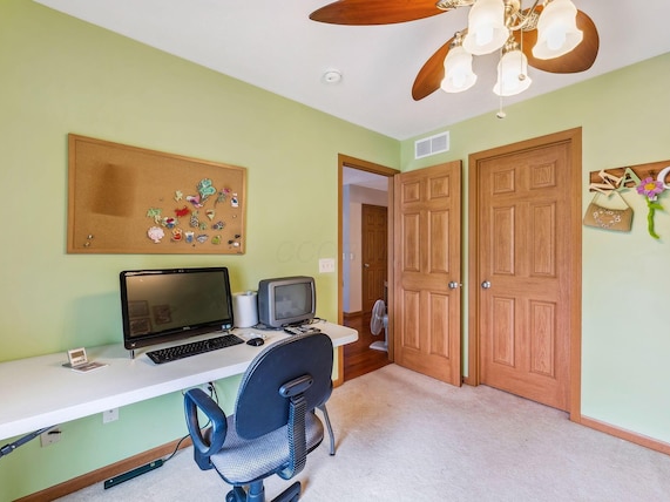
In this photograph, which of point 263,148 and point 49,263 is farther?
point 263,148

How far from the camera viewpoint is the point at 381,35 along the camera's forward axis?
5.70 feet

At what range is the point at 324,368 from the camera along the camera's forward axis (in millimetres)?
1275

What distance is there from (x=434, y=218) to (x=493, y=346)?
1.29m

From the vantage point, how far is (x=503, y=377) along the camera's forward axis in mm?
2648

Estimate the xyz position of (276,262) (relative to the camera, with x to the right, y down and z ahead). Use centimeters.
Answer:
(-45, 9, 244)

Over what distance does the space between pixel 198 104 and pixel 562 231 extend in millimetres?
2782

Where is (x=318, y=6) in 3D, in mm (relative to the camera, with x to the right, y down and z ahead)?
(-80, -1249, 1578)

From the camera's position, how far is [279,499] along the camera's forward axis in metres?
1.49

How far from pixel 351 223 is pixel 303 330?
3.65 m

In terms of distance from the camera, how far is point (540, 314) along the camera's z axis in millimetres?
2425

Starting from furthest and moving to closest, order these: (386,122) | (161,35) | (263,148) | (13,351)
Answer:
(386,122), (263,148), (161,35), (13,351)

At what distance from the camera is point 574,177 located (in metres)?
2.16

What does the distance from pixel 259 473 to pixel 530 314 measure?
2.33 m

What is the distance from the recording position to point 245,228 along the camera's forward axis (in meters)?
2.27

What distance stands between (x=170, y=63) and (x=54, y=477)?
2373 mm

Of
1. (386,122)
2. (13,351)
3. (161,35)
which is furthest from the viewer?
(386,122)

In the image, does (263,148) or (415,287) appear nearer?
(263,148)

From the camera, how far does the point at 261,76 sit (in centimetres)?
221

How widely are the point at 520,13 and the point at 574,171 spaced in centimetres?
140

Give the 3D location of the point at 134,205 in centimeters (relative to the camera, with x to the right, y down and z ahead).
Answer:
(-116, -26, 185)

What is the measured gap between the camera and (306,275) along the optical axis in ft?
8.65

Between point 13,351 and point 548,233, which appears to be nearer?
point 13,351
